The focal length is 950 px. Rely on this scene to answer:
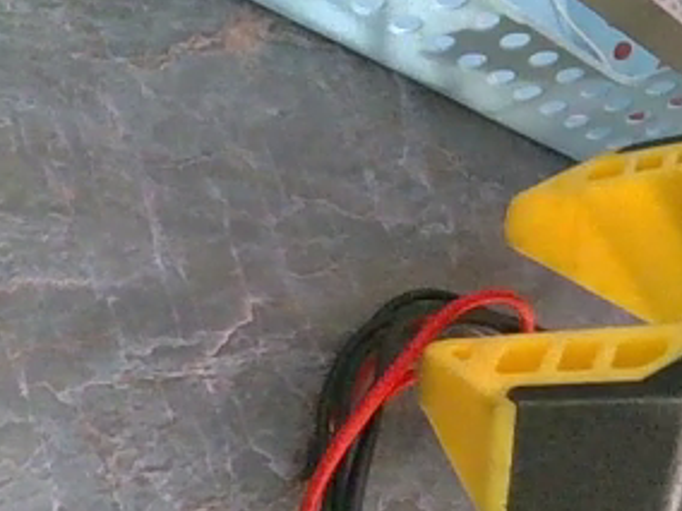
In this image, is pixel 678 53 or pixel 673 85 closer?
pixel 678 53

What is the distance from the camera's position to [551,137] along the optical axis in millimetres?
332

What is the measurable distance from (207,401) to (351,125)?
9.9 cm

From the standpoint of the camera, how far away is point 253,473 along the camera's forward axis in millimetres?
206

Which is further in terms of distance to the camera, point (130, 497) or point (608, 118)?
point (608, 118)

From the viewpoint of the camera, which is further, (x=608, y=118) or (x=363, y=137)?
(x=608, y=118)

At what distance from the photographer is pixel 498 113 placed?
0.314m

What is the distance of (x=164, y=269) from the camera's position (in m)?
0.206

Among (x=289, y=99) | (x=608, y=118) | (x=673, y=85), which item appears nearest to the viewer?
(x=289, y=99)

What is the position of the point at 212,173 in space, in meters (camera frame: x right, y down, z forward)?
(-0.030, -0.019, 0.225)

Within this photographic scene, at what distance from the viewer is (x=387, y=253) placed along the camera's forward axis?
262mm

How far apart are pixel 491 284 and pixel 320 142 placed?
0.076m

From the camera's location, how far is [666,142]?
0.858 ft

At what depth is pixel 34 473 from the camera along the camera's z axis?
0.562 ft

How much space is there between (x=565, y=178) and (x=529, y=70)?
41mm

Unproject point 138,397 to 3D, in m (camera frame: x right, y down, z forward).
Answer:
(-0.041, 0.029, 0.191)

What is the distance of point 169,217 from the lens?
21.2 cm

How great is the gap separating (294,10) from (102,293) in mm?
101

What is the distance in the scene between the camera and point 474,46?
0.272m

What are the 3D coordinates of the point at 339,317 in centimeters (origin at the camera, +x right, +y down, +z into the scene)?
(0.0, 1.6, 24.1)

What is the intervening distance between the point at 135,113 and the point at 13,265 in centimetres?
4.9

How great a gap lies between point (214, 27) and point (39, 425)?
112mm

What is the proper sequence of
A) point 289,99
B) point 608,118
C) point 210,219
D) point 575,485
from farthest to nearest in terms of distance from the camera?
point 608,118
point 289,99
point 210,219
point 575,485
